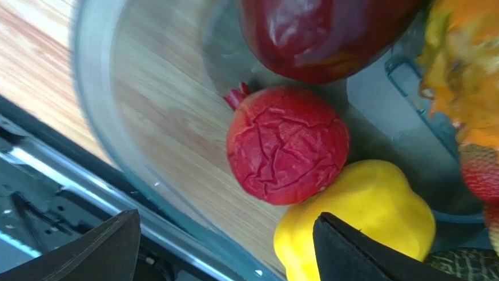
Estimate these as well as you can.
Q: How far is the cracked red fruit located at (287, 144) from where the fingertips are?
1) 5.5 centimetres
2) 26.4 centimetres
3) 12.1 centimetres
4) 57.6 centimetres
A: 1) 5.5 centimetres
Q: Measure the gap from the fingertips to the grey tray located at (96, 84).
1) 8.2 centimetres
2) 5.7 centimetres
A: 1) 8.2 centimetres
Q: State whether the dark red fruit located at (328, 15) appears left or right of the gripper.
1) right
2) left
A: 1) right
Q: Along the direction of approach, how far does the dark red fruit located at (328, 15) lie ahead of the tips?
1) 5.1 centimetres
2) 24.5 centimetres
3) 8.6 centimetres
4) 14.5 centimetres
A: 1) 5.1 centimetres
